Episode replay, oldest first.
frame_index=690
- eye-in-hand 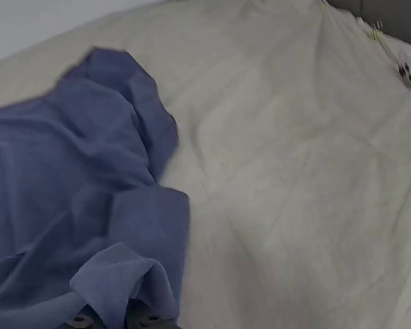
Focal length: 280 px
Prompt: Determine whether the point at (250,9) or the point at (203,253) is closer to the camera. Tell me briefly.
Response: The point at (203,253) is in front.

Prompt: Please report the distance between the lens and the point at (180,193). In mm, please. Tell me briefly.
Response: About 235 mm from the camera.

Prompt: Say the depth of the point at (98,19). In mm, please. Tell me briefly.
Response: That's 952 mm.

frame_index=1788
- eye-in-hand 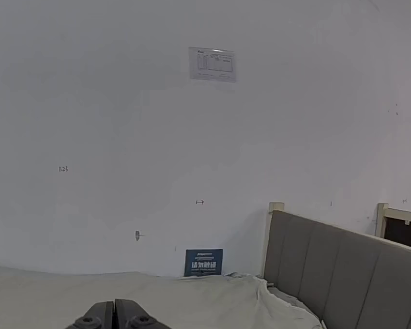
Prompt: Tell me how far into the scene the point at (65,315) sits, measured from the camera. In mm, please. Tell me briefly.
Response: Approximately 663 mm.

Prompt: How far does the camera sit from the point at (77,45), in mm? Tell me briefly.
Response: Roughly 1111 mm.

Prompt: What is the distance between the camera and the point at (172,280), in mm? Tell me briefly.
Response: It's 1078 mm away.

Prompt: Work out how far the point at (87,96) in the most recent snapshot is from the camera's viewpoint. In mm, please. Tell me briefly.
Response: It's about 1120 mm away.

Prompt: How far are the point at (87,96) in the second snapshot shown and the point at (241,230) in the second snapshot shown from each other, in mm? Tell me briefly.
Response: Approximately 934 mm.

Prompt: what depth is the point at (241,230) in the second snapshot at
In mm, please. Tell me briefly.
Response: It's 1287 mm away.

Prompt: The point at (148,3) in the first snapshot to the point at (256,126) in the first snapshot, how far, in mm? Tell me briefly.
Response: It's about 983 mm.

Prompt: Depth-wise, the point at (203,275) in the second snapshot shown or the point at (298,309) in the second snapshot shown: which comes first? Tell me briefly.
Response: The point at (298,309) in the second snapshot shown, it seems.

